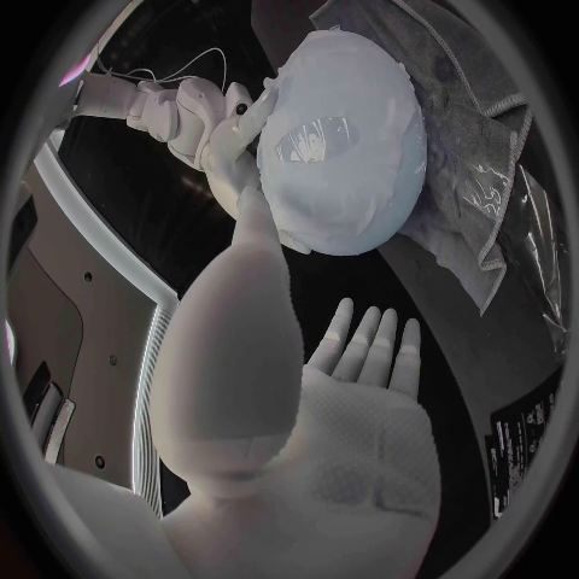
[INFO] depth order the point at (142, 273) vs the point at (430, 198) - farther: The point at (142, 273).
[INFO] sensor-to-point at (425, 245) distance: 7.3 inches.
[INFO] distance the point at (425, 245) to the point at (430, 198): 2.2 inches.
